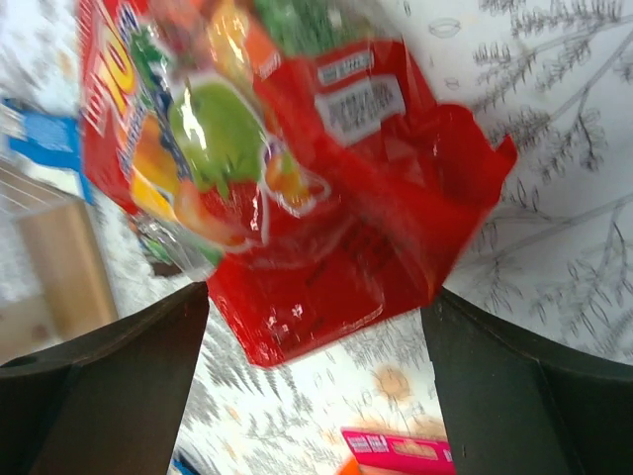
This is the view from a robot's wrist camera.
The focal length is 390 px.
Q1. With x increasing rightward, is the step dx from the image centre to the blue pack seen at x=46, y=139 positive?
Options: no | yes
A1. no

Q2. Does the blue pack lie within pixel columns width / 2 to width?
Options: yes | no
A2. no

